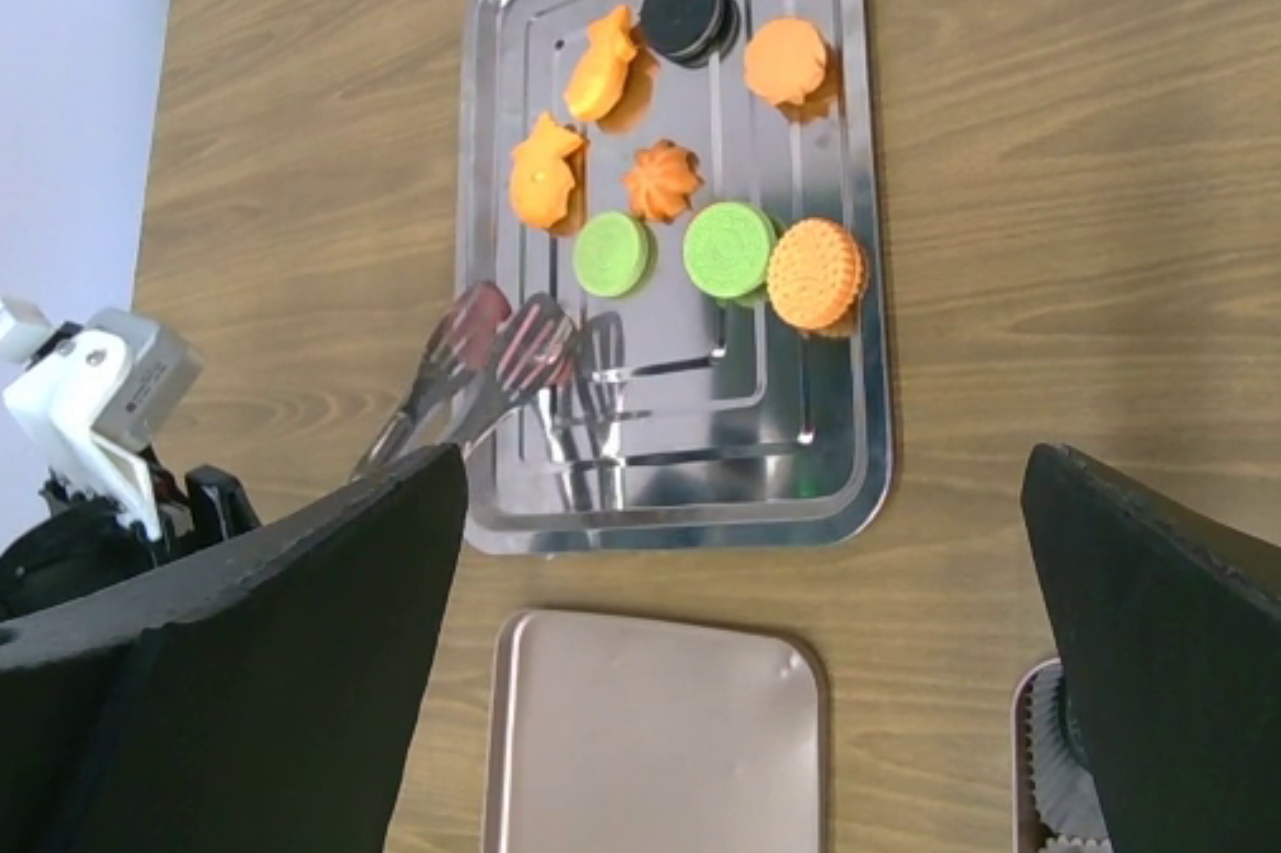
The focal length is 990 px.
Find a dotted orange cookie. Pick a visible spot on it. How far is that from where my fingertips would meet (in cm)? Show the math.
Where the fingertips would meet: at (735, 461), depth ~ 14.9 cm
Dotted orange cookie: at (818, 267), depth ~ 42.6 cm
Ahead = object depth - fingertip depth = 42.6 - 14.9 = 27.7 cm
Right of the fingertips ~ 3.4 cm
Down from the fingertips ~ -5.2 cm
Distance = sqrt(ahead**2 + right**2 + down**2) = sqrt(27.7**2 + 3.4**2 + (-5.2)**2) = 28.4 cm
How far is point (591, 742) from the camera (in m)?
0.479
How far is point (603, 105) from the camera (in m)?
0.516
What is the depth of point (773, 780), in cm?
42.4
